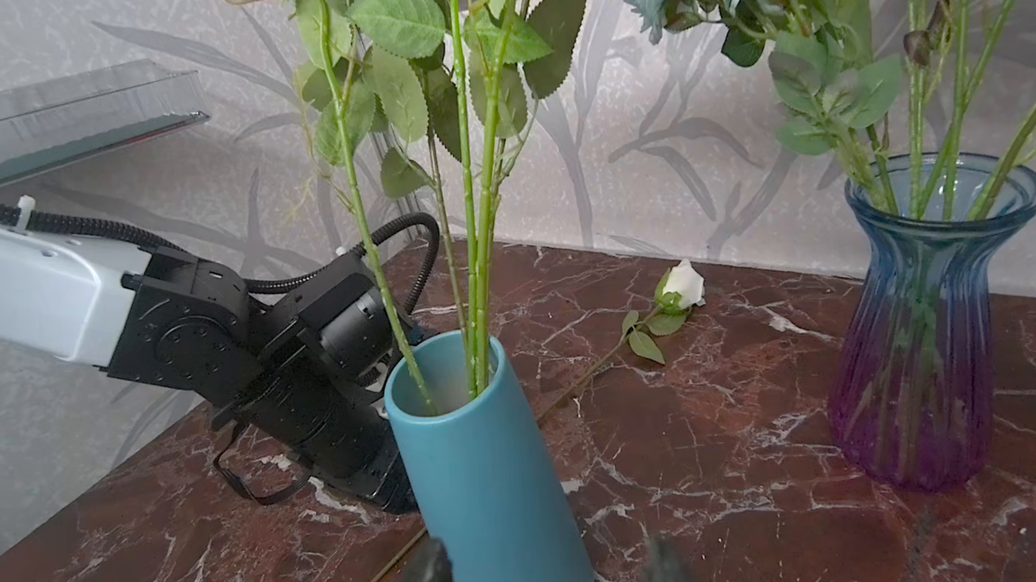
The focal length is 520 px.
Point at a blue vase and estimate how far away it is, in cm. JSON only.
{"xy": [479, 464], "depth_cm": 27.5}
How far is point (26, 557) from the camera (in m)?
0.553
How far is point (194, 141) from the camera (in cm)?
74.5
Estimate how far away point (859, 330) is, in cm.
39.9
